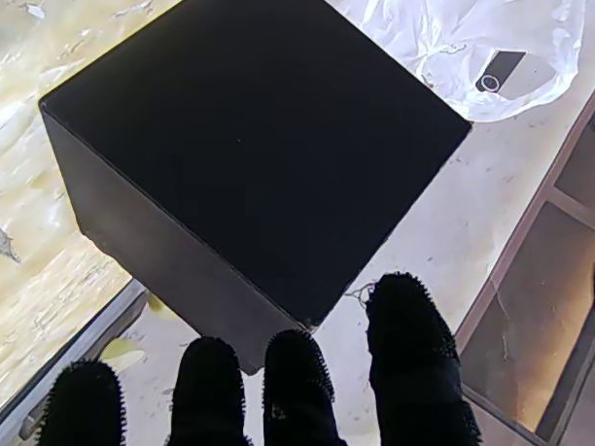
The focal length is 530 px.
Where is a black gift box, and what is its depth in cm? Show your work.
Position in the image: (252, 138)
Endpoints: (117, 44), (371, 259)
Span in pixels = √((371 - 117)² + (259 - 44)²) = 333 px
Real span ≈ 14.3 cm
Depth = focal length · real span / span in pixels = 530 · 14.3 / 333 = 22.8 cm
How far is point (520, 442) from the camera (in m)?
0.574
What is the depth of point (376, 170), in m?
0.245
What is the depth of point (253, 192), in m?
0.221
